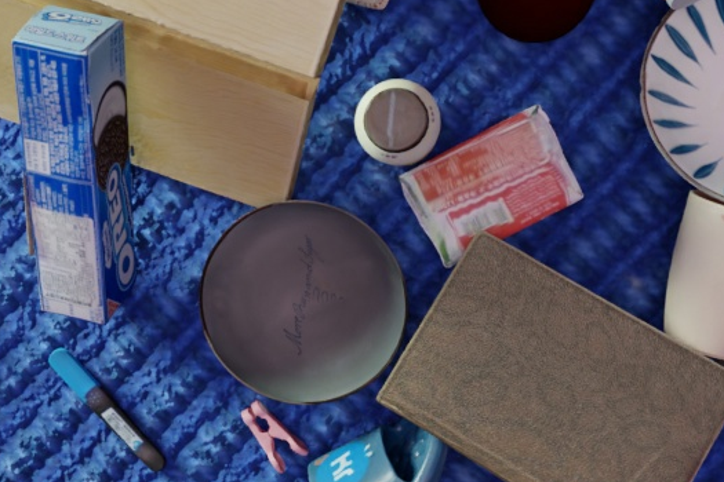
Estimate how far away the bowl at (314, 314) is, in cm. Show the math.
Edge pixels: (198, 302), (406, 302)
Physical span across the view ~ 15.3 cm
Span in pixels = 406 - 198 = 208 px
Focal length ~ 1270 px
Depth = focal length * physical span / span in pixels = 1270 * 15.3 / 208 = 93.4 cm
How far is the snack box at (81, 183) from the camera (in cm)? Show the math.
Edge pixels: (65, 9), (83, 320)
Physical span across the view ~ 21.6 cm
Span in pixels = sqrt((83 - 65)**2 + (320 - 9)**2) = 312 px
Depth = focal length * physical span / span in pixels = 1270 * 21.6 / 312 = 87.9 cm
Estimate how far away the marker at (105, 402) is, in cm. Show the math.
Edge pixels: (52, 350), (162, 469)
Physical span across the view ~ 12.4 cm
Span in pixels = sqrt((162 - 52)**2 + (469 - 350)**2) = 162 px
Depth = focal length * physical span / span in pixels = 1270 * 12.4 / 162 = 97.2 cm
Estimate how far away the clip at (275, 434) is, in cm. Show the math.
Edge pixels: (241, 409), (285, 469)
Physical span across the view ~ 5.6 cm
Span in pixels = sqrt((285 - 241)**2 + (469 - 409)**2) = 74 px
Depth = focal length * physical span / span in pixels = 1270 * 5.6 / 74 = 96.1 cm
